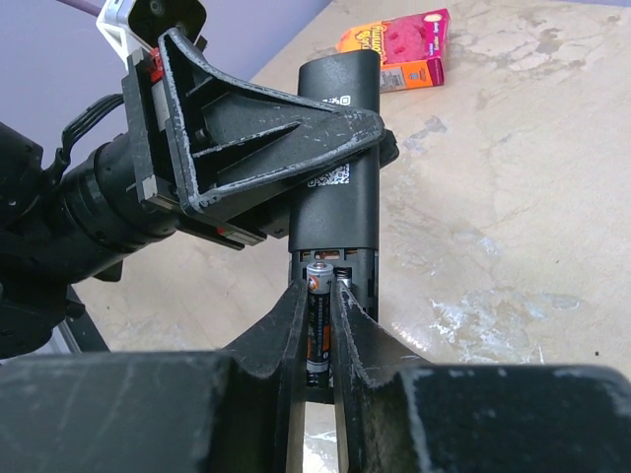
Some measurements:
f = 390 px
the point at (597, 248) camera range:
12.9 inches
point-to-point distance the point at (224, 51)–the point at (525, 39):
17.7 inches
range to the point at (200, 236):
7.0 inches
the point at (224, 51) rearward offset from the point at (589, 109):
9.3 inches
estimated 3D distance, the point at (97, 204) to the point at (597, 248):
14.7 inches
the point at (589, 109) / the point at (261, 363) distance:
18.3 inches
the point at (97, 204) camera range:
7.6 inches
the point at (261, 363) depth from viewpoint:
2.9 inches
